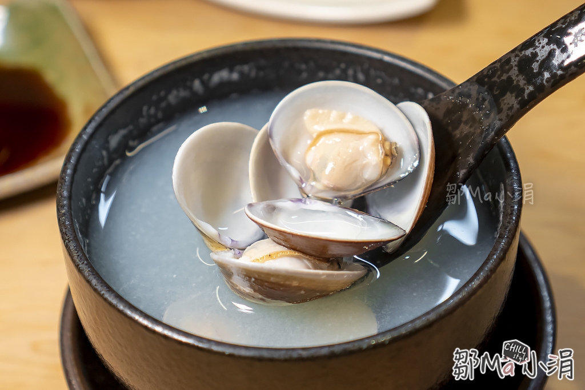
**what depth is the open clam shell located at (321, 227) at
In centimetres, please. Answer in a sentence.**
Along the camera's viewing axis, the open clam shell located at (321, 227) is 19.9 cm out.

